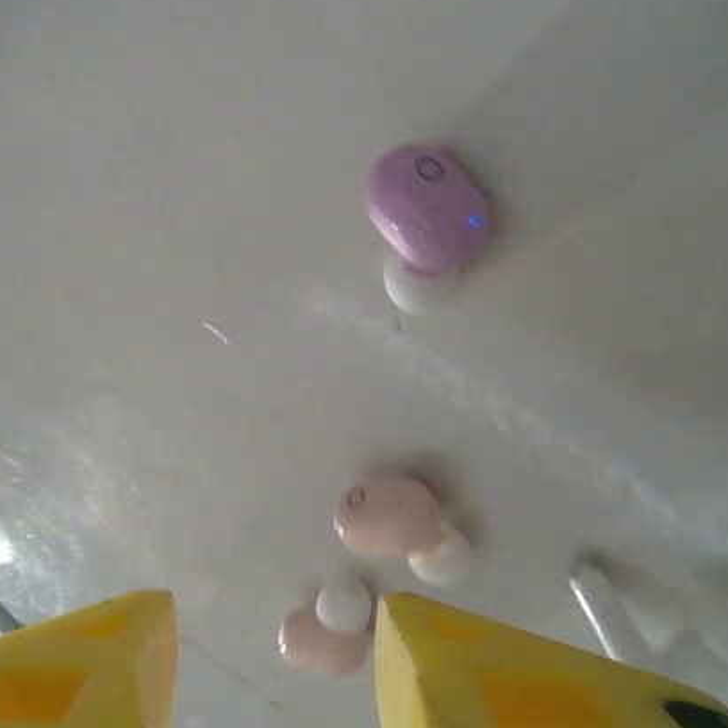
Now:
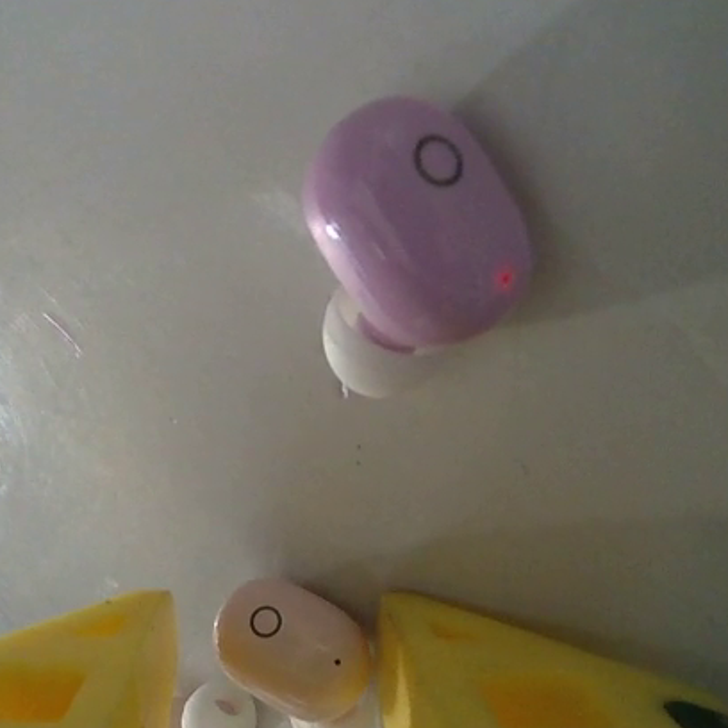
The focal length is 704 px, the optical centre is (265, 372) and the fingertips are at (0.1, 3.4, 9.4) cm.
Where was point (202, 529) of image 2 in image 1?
[319, 455]
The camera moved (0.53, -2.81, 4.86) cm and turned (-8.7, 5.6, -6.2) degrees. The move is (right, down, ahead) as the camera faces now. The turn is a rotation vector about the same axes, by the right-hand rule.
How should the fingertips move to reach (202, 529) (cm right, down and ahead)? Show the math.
In image 1: (319, 455)
Lens distortion: small
Without the rotation = (319, 455) rotated by (8.7, -5.6, 6.2) degrees = (247, 349)
Shift in y = 349 - 529 = -180 px
Pixels from centre = 349 - 372 = -23 px
Depth = (focal length * move down - pixels from centre * move ahead) / shift = (704 * (-2.81) - (-23) * 4.86) / (-180) = (-1978.24 - (-111.78)) / (-180) = -1866.46 / (-180) = 10.4 cm
Right of the camera = (x - centre x) * depth / focal length = (202 - 265) * 10.4 / 704 = -0.9 cm
Down from the camera = (y - centre y) * depth / focal length = (529 - 372) * 10.4 / 704 = 2.3 cm
From the fingertips = (right, down, depth) - fingertips = (-0.9, 2.3, 10.4) - (0.1, 3.4, 9.4) = (-1.0, -1.1, 1.0) cm
Between the fingers? maybe
